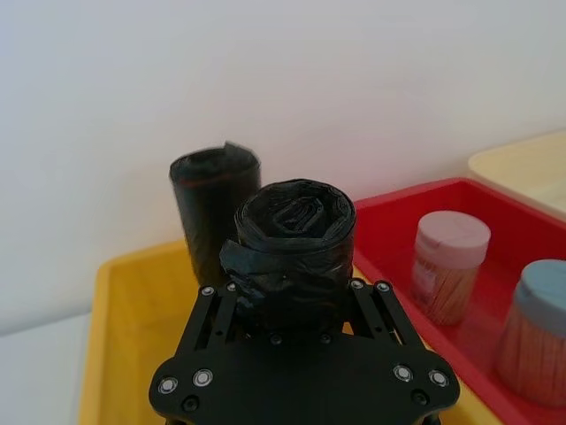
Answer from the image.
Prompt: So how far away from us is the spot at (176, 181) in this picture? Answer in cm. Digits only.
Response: 18.6

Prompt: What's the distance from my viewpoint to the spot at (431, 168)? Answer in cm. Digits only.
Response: 39.8

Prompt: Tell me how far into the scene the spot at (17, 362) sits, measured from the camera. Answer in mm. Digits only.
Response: 291

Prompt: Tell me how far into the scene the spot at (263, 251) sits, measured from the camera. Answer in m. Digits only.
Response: 0.118

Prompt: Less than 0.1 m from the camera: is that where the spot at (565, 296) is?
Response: No

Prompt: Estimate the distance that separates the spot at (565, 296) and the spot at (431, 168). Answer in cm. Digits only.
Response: 23.0

